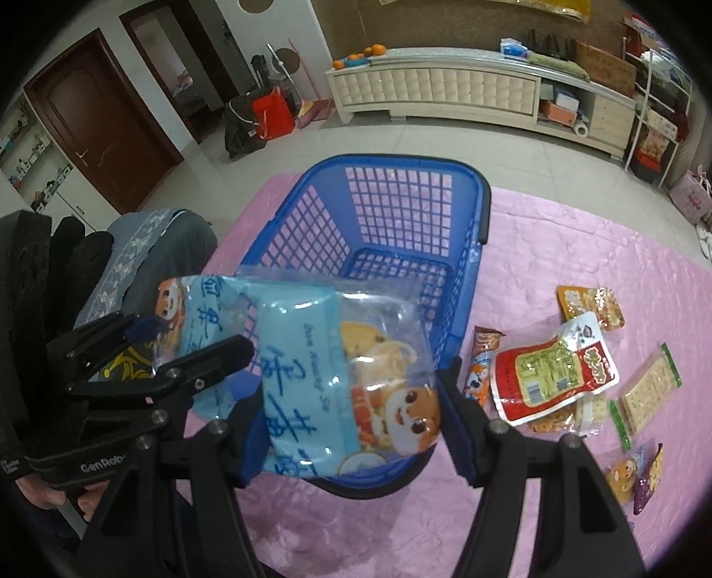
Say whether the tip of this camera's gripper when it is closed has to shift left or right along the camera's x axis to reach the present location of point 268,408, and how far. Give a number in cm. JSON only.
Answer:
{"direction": "left", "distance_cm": 2.8}

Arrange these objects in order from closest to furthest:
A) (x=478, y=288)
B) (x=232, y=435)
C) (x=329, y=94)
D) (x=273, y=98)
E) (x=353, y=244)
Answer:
1. (x=232, y=435)
2. (x=478, y=288)
3. (x=353, y=244)
4. (x=273, y=98)
5. (x=329, y=94)

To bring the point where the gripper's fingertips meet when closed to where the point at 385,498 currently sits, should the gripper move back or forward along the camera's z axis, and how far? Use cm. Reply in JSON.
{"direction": "forward", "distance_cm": 6.5}

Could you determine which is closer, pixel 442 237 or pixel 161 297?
pixel 161 297

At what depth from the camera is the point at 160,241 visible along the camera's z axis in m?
0.532

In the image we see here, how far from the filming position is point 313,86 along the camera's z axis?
1410 mm

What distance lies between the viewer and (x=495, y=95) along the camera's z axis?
2.920ft

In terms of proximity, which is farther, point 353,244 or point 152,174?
point 152,174

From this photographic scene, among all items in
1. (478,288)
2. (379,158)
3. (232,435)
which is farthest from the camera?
(478,288)

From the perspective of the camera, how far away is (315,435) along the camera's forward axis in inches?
2.98

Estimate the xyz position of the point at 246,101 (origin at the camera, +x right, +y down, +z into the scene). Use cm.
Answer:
(-67.7, -123.4, 123.3)

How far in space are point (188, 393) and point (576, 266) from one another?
37.1 centimetres

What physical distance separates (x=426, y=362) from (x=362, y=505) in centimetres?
19.5

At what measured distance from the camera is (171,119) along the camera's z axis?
5.420ft

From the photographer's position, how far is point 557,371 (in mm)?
187

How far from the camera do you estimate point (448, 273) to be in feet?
0.927

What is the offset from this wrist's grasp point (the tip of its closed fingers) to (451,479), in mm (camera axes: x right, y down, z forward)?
(81, 117, 60)

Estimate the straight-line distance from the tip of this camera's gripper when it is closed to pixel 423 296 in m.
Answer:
0.170

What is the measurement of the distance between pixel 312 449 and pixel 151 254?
67.3 cm

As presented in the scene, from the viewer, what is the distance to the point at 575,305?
22.3 cm

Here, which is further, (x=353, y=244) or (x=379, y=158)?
(x=353, y=244)

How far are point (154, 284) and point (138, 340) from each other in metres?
0.502

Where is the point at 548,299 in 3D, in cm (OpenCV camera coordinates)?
(20.5, -0.3, 24.0)

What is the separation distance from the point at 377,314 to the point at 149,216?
881mm

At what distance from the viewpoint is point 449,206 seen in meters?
0.237

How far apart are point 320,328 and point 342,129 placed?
159.8 cm

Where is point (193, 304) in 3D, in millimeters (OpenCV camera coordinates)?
(-82, 1, 120)
